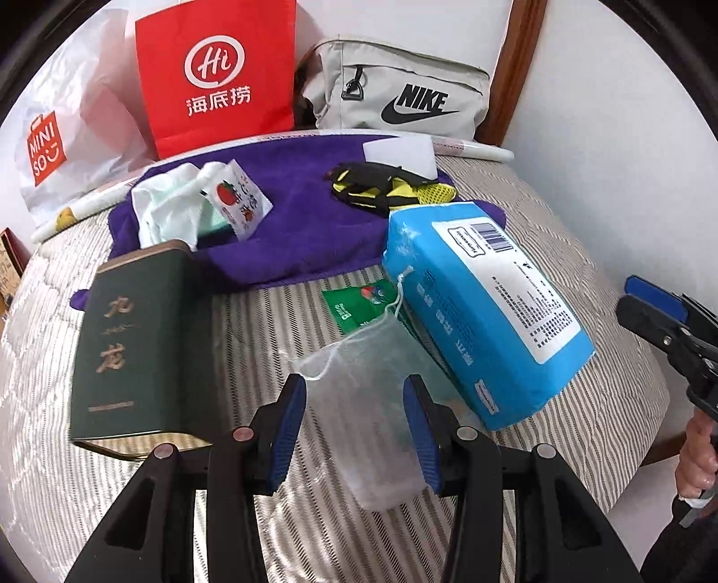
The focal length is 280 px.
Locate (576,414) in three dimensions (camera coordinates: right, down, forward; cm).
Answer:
(18.8, 8.8, 16.6)

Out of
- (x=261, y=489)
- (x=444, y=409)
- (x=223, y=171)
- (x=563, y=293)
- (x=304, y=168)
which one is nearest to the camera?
(x=261, y=489)

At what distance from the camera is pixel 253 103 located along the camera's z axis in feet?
0.967

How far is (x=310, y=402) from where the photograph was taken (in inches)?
6.25

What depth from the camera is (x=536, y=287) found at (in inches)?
6.03

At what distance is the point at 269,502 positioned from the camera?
0.122 meters

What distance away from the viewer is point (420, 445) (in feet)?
0.281

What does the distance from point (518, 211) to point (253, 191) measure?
1.158 ft

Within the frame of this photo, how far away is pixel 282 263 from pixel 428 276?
0.100 m

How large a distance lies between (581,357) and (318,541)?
0.190 m

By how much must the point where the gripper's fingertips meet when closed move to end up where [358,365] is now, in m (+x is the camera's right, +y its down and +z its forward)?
(0.003, 0.000, 0.047)

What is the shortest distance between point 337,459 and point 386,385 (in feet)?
0.184

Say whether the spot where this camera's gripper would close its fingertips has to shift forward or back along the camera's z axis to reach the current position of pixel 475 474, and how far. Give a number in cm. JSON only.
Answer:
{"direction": "back", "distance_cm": 7.2}

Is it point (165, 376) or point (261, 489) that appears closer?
point (261, 489)

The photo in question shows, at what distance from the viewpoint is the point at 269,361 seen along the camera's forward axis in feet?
0.564

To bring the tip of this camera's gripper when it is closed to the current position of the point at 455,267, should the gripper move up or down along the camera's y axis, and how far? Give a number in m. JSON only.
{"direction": "up", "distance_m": 0.061}

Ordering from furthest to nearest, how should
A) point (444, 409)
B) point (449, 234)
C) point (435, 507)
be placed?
point (449, 234), point (435, 507), point (444, 409)

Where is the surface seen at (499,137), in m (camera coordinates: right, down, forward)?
(0.369, -0.446, 0.529)

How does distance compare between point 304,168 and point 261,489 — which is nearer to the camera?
point 261,489

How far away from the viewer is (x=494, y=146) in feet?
1.342

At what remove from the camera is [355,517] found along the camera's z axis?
0.123m

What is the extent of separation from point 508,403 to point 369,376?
88mm

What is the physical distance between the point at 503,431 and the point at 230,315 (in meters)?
0.210

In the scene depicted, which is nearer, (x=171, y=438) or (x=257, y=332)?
(x=171, y=438)

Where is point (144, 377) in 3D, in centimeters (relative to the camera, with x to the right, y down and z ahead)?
(-9.2, 2.9, 9.3)

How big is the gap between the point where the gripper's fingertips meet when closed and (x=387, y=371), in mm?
51

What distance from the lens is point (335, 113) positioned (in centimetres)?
33.9
